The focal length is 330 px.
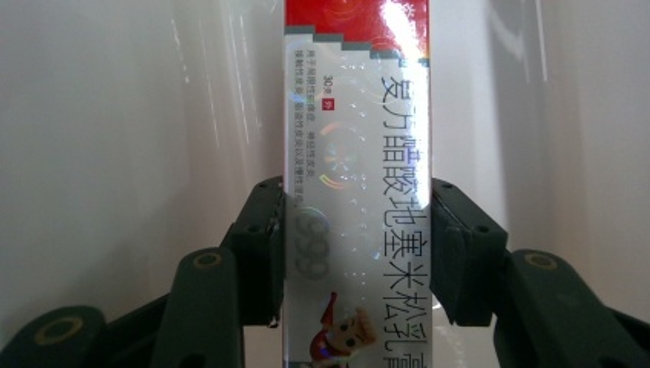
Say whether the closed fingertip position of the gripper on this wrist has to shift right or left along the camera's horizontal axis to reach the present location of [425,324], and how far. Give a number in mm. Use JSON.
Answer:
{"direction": "right", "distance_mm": 17}

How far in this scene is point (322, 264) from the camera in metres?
0.087

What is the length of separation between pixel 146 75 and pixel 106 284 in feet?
0.371

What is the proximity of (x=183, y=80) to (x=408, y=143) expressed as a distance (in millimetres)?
132

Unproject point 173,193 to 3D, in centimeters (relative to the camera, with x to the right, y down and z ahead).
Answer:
(-7.9, 0.5, 17.4)

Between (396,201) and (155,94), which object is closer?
(396,201)

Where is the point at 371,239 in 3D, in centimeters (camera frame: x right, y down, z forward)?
(1.2, 1.5, 8.7)

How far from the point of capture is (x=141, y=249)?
17.7cm

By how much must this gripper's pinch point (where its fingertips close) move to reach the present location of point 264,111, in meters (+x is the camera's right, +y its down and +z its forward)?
(-0.039, -0.043, 0.057)

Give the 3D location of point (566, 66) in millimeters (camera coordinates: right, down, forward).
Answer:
(119, -57, 162)

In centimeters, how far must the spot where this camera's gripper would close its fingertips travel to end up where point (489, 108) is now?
10.2

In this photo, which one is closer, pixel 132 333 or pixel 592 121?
pixel 132 333

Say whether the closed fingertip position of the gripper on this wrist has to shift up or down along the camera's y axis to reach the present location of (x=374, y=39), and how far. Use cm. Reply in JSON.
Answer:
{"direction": "up", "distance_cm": 4.4}

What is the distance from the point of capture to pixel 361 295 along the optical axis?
8.7 cm

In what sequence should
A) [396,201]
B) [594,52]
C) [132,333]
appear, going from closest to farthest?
[132,333] → [396,201] → [594,52]

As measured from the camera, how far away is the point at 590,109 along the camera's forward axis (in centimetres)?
16.5

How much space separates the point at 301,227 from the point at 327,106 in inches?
1.28

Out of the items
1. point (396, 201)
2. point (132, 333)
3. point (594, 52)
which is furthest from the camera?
point (594, 52)

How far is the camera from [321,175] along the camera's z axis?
0.288 ft

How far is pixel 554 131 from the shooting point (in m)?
0.167

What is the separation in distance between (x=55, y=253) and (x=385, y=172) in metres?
0.188

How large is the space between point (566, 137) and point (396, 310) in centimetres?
14.3

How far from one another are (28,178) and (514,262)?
0.223 m

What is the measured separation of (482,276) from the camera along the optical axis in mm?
72

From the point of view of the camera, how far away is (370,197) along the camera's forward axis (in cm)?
8.7

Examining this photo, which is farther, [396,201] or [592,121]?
[592,121]

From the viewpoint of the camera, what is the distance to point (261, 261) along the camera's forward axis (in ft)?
0.240
